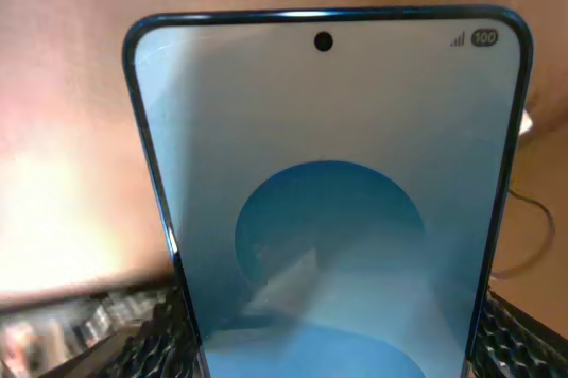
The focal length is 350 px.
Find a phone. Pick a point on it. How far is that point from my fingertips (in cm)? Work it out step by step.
Where the fingertips would meet: pixel (332, 309), depth ≈ 9.5 cm
Phone: pixel (329, 117), depth ≈ 6.9 cm
Forward = object depth - fingertip depth = 6.9 - 9.5 = -2.6 cm
Right of the fingertips ≈ 0.0 cm
Down from the fingertips ≈ -4.8 cm
Straight-line distance = √(forward² + right² + down²) = √((-2.6)² + 0.0² + (-4.8)²) = 5.5 cm
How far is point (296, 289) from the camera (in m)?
0.084
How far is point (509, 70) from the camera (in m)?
0.066
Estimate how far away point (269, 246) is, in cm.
8.0
